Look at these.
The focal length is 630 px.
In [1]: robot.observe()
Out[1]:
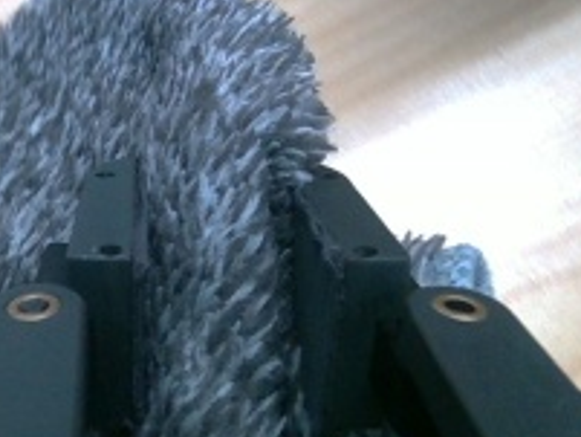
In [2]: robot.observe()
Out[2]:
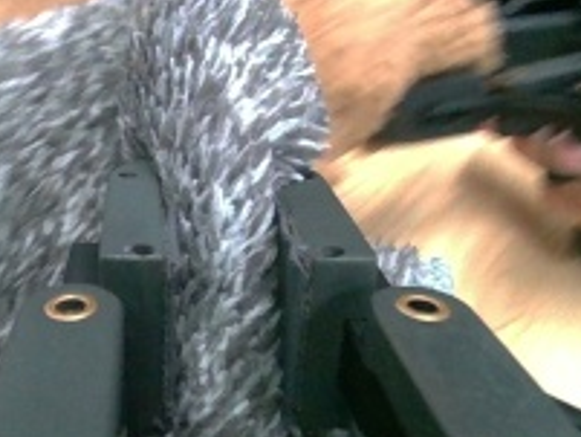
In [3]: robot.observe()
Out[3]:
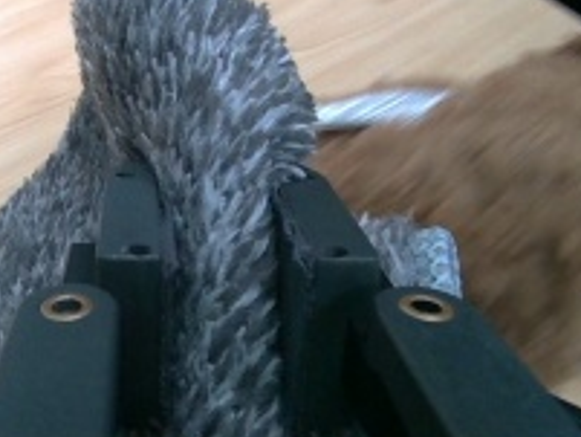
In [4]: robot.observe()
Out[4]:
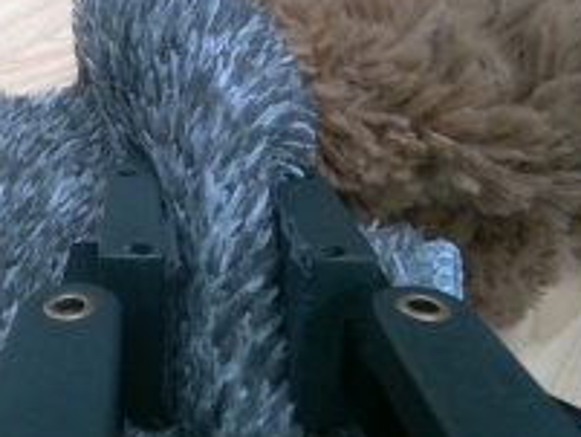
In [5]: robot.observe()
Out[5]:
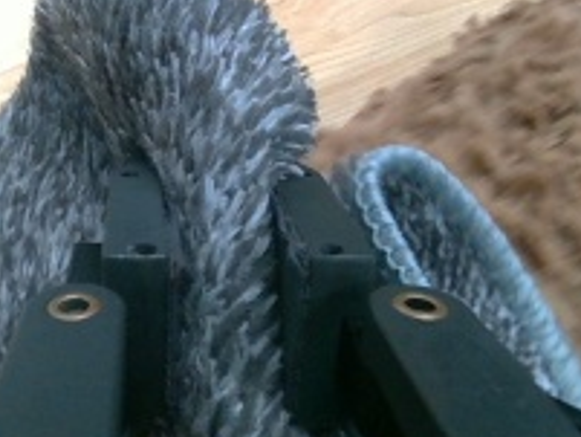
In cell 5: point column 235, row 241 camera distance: 0.097 meters.
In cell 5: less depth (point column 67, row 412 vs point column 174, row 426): Point column 67, row 412.
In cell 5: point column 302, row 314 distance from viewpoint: 0.086 meters.
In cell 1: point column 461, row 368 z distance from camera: 0.067 meters.
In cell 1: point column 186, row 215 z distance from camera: 0.096 meters.
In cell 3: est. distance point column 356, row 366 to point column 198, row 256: 0.029 meters.
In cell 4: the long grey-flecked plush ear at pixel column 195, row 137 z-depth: 0.106 meters.
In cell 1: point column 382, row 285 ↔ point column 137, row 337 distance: 0.032 meters.
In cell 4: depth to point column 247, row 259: 0.096 meters.
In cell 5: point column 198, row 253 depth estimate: 0.096 meters.
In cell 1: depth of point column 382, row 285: 0.082 meters.
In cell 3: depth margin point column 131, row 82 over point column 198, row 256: 0.024 meters.
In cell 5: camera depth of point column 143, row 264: 0.081 meters.
